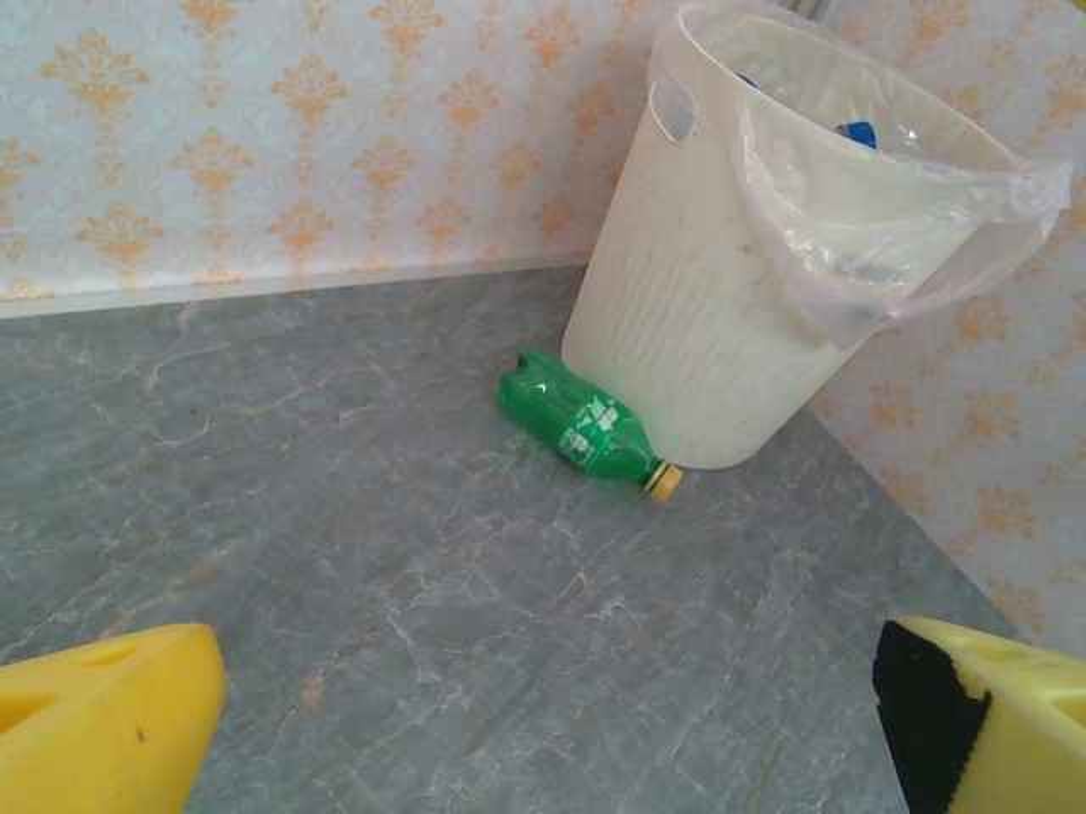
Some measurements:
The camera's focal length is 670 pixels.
<question>Checking: how far is the pinkish liner from my camera right now, in inches?</question>
<answer>15.4</answer>
<question>open gripper how much for the green bottle, in inches?</question>
<answer>2.5</answer>
<question>Depth comparison between the grey-veined counter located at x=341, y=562 and the green bottle: which is farther?</question>
<answer>green bottle</answer>
<question>Compute the depth of the cream-white bin in camera coordinates. [inches]</question>
<answer>19.4</answer>
<question>In the real world, how long is the green bottle, in inches?</question>
<answer>6.1</answer>
